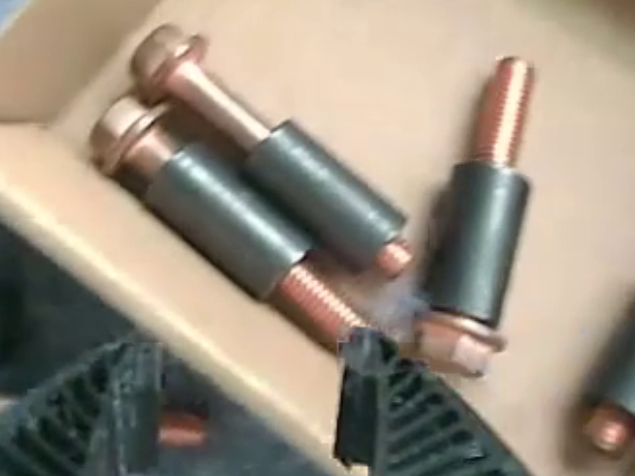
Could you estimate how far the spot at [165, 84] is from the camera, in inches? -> About 7.3 in from the camera.
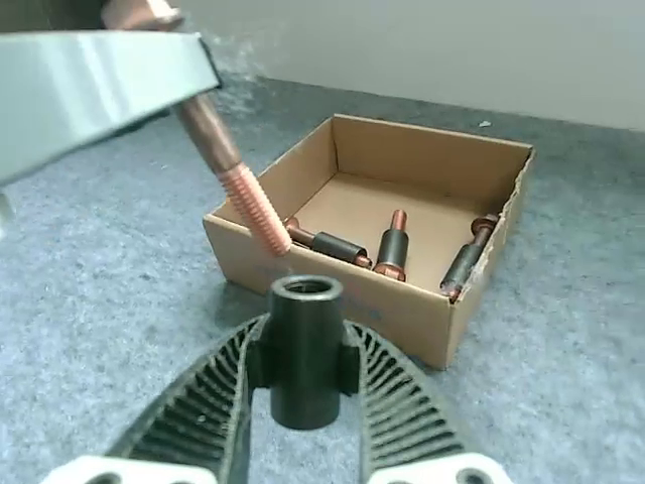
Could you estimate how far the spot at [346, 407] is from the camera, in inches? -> About 8.7 in from the camera.
